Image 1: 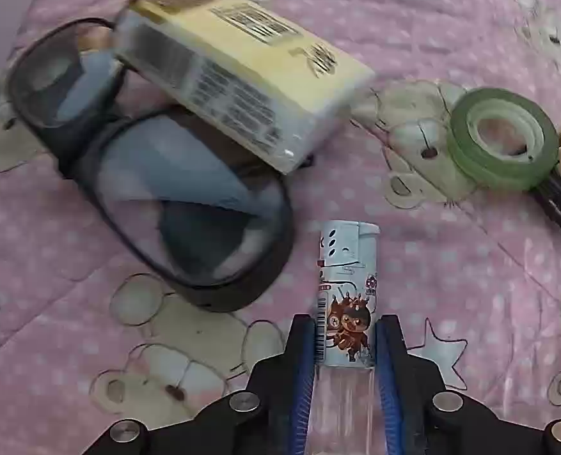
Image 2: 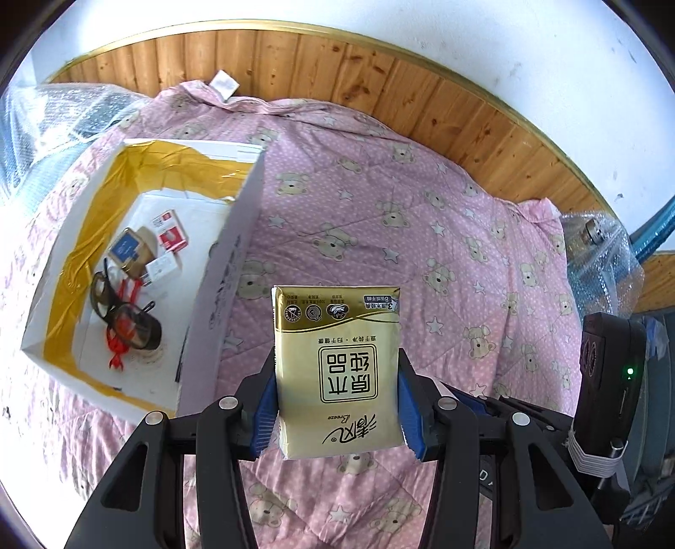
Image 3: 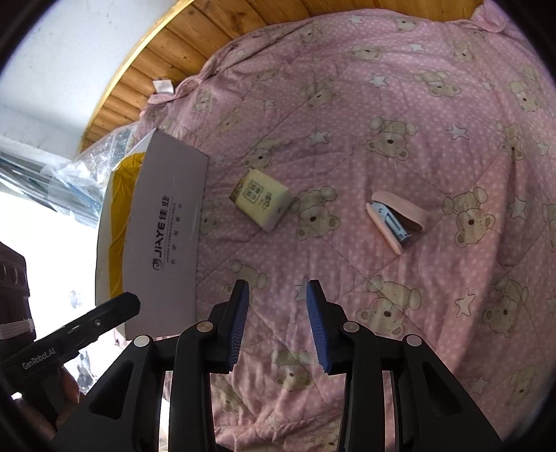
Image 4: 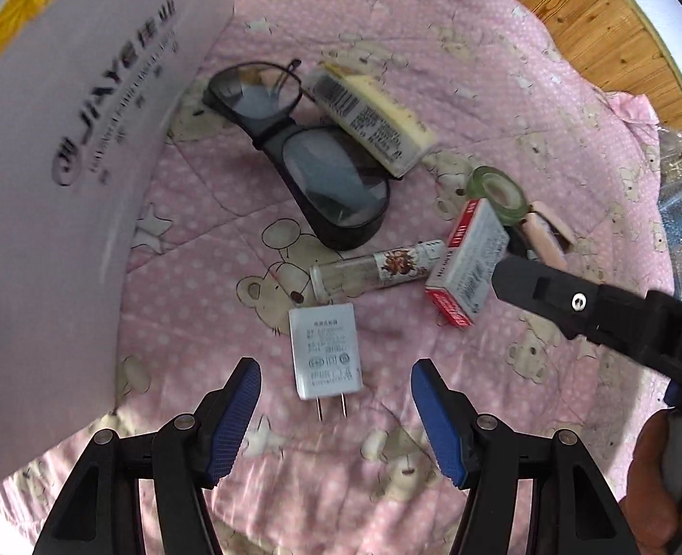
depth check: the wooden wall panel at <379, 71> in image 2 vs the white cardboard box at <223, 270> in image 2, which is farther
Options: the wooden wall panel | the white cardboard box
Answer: the wooden wall panel
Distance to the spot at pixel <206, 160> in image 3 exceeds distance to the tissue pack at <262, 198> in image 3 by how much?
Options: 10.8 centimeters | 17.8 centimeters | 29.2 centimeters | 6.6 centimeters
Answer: 10.8 centimeters
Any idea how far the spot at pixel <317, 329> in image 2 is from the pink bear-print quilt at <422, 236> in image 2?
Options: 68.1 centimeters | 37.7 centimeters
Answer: 37.7 centimeters
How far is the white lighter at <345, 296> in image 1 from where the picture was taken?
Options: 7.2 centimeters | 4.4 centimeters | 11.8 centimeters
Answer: 11.8 centimeters
